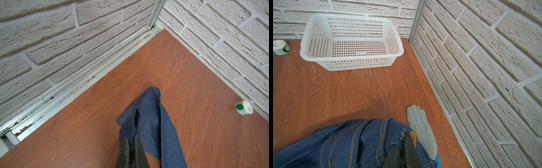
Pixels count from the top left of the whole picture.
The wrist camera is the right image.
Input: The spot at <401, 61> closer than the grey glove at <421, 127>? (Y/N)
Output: N
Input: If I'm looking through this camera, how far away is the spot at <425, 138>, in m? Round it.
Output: 0.33 meters
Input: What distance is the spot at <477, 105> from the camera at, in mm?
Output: 329 millimeters
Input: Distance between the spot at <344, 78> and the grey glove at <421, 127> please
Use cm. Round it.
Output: 36 centimeters
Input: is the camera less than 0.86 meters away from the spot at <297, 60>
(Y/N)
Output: Y
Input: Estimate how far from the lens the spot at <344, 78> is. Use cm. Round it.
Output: 39 centimeters
